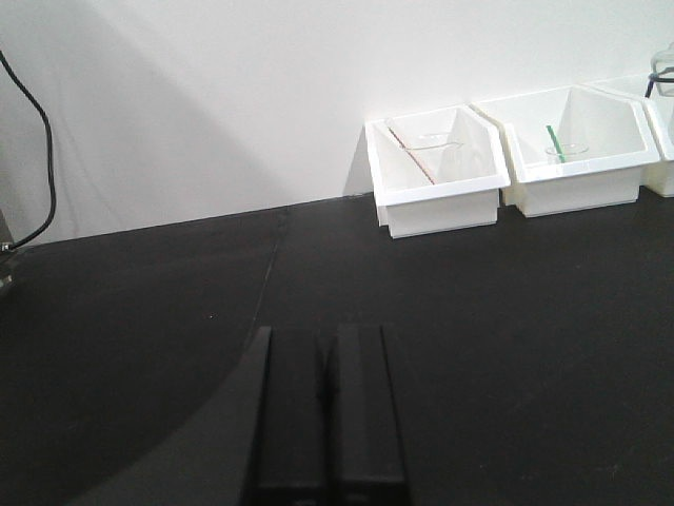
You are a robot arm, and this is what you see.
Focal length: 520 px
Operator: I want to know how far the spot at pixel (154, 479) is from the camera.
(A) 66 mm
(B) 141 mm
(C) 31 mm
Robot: (A)
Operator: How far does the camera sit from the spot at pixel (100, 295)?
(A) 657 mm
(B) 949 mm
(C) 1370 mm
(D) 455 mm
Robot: (A)
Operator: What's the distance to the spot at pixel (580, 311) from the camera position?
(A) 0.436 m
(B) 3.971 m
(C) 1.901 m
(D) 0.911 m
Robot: (A)
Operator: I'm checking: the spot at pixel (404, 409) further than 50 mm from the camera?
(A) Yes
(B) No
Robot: (A)
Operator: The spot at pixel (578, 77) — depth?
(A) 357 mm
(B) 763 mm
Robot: (B)
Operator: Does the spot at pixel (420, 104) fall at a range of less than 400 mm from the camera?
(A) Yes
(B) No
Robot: (B)
